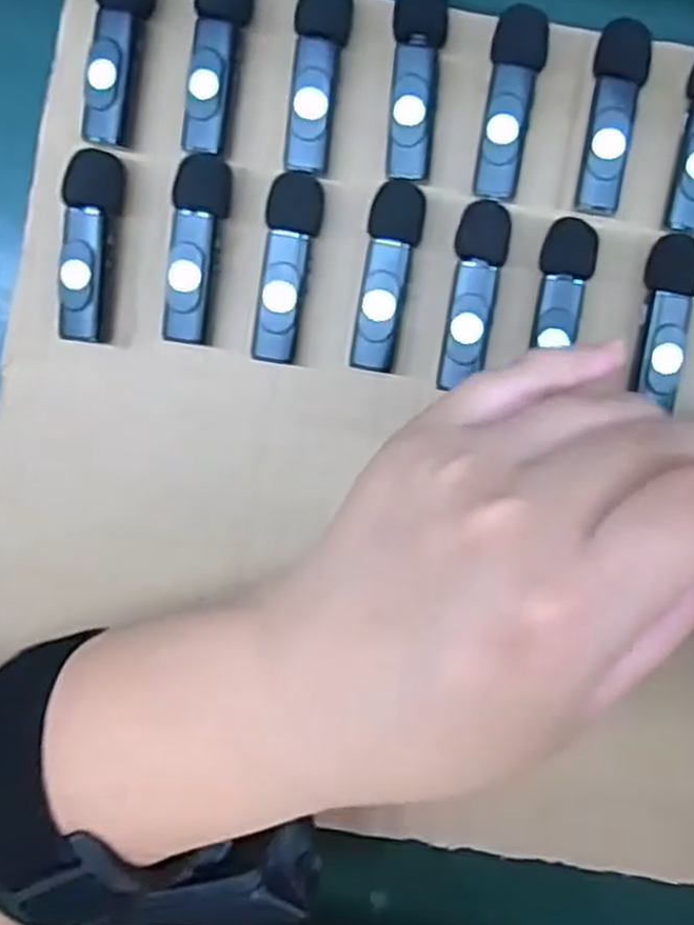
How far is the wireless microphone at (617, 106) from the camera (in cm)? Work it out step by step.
Edges: (632, 19), (592, 215)
Physical size across the line of sight: about 7.0 cm
Size in pixels = sqrt((632 - 592)^2 + (215 - 19)^2) = 200 px
Focal length: about 850 px
Distance = focal length * physical size / size in pixels = 850 * 7.0 / 200 = 29.8 cm
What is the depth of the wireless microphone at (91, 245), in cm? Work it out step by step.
Edges: (100, 150), (74, 341)
Physical size across the line of sight: about 6.8 cm
Size in pixels = sqrt((100 - 74)^2 + (341 - 150)^2) = 193 px
Distance = focal length * physical size / size in pixels = 850 * 6.8 / 193 = 29.9 cm
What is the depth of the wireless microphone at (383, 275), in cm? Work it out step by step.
Edges: (403, 179), (371, 371)
Physical size across the line of sight: about 6.8 cm
Size in pixels = sqrt((403 - 371)^2 + (371 - 179)^2) = 195 px
Distance = focal length * physical size / size in pixels = 850 * 6.8 / 195 = 29.6 cm
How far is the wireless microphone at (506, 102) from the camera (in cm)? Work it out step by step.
Edges: (524, 4), (498, 201)
Physical size across the line of sight: about 6.9 cm
Size in pixels = sqrt((524 - 498)^2 + (201 - 4)^2) = 199 px
Distance = focal length * physical size / size in pixels = 850 * 6.9 / 199 = 29.5 cm
